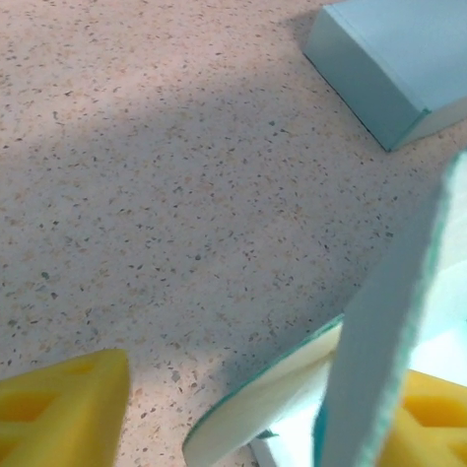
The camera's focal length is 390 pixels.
1. Advance the TCP 0.49 meters along its approach direction: would it remain short of the small box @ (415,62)? Yes or no?
no
2. In the image from the wrist camera, what shift lines the gripper up on the small box, in metres? Round it.
right by 0.12 meters, then up by 0.06 meters
